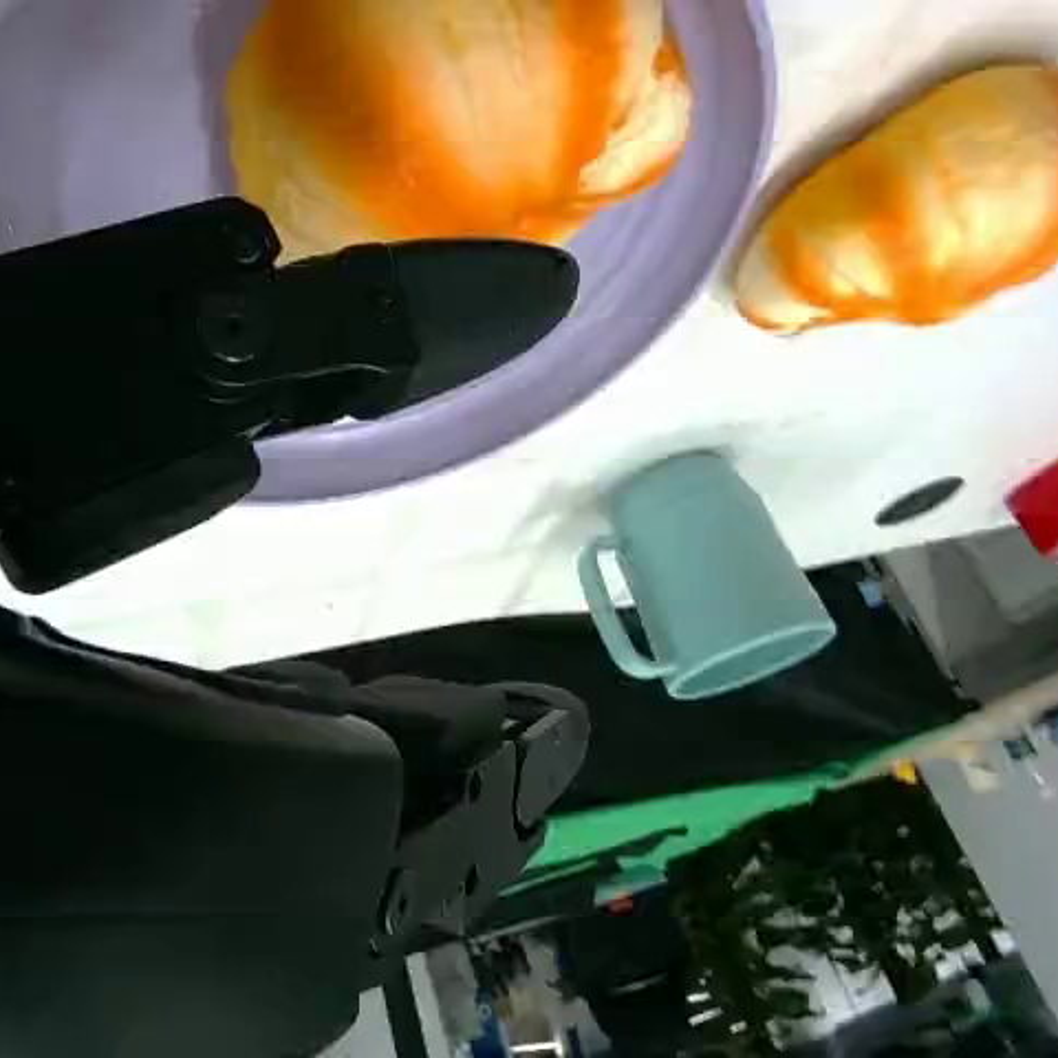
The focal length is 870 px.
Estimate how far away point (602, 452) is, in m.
0.378
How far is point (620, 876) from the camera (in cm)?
134.4
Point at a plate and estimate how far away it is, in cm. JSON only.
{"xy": [686, 289], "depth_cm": 24.8}
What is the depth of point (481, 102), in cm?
15.0
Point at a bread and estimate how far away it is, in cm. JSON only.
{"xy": [455, 113], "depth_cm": 15.1}
